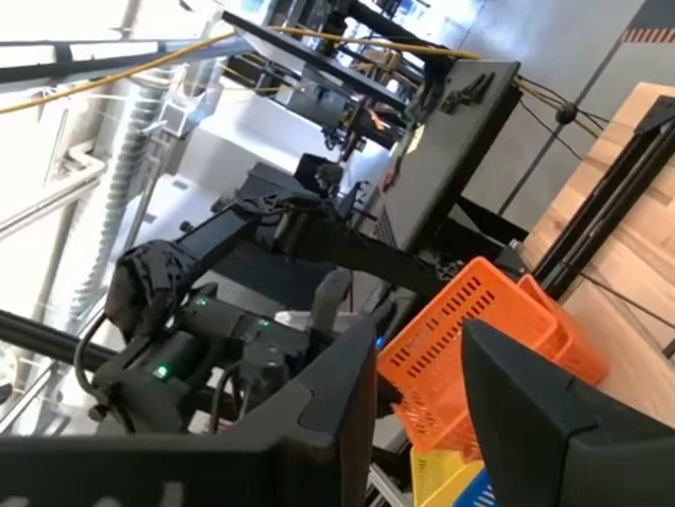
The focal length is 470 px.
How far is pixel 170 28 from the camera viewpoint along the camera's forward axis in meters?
3.969

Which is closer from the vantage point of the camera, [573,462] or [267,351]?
[573,462]

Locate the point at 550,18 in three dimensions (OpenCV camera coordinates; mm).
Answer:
(1574, -1740, 3306)

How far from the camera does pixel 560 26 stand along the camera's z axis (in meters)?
3.087

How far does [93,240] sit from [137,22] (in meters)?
1.967

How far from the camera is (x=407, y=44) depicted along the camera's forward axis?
1.287m

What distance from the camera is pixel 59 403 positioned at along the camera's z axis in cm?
506.1

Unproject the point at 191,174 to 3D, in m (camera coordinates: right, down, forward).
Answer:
(-1.421, -0.778, 4.742)

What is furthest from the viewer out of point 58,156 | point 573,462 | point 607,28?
point 58,156

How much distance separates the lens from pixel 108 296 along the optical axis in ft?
1.429

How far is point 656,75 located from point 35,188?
4.132m

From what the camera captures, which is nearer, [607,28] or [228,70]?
[607,28]

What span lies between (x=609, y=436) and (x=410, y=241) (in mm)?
998

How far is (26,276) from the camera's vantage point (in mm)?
4117

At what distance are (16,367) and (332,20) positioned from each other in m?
4.974

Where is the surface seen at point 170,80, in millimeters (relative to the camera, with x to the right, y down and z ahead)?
(-1492, -1566, 4378)

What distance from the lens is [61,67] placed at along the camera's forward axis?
2.149 metres

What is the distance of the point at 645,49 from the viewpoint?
208.3 centimetres

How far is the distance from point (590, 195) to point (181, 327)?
60.1 centimetres

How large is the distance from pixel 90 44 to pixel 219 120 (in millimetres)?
2303

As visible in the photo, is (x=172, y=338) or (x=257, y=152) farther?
(x=257, y=152)

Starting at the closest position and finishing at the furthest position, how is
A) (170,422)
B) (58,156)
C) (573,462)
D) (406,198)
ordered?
(573,462), (170,422), (406,198), (58,156)

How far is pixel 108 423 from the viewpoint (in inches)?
14.53
